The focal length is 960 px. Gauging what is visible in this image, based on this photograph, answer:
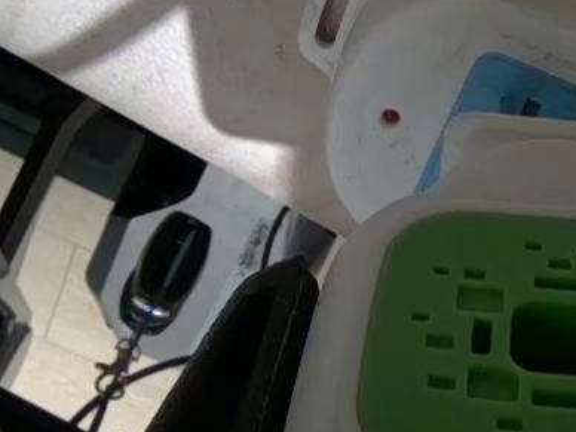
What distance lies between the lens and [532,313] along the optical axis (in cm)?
9.0

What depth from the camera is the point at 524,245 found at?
96 mm

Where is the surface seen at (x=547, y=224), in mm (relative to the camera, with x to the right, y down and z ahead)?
(26, 1, 97)

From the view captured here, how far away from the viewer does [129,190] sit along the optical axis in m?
0.929

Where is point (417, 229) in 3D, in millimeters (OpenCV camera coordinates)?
(13, 1, 99)

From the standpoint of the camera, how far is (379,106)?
16.4 centimetres

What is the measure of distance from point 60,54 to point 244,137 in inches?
1.54

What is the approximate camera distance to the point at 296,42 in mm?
190

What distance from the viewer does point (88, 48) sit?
8.07 inches

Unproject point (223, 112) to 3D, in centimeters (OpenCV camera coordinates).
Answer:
(-1.2, -2.0, 20.6)

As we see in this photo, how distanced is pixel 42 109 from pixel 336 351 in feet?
2.424

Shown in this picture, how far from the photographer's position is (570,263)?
9.3 centimetres

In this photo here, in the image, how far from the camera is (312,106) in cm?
19.8

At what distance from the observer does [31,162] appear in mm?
795
